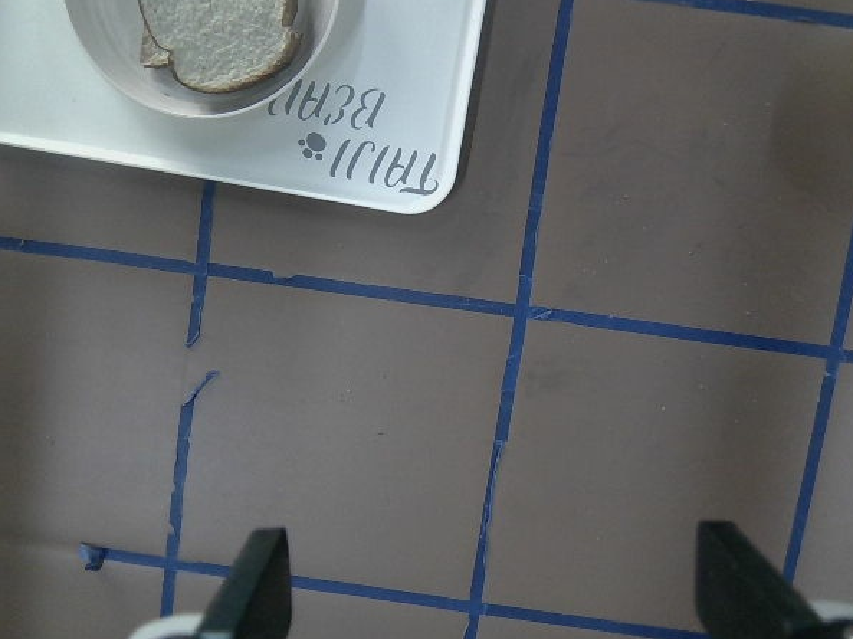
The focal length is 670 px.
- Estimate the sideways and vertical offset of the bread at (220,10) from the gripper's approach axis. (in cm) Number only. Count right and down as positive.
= [-16.6, -23.0]
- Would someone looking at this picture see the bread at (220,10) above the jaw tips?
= yes
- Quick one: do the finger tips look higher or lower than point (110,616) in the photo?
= higher
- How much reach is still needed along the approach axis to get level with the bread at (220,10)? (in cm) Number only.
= 32.8
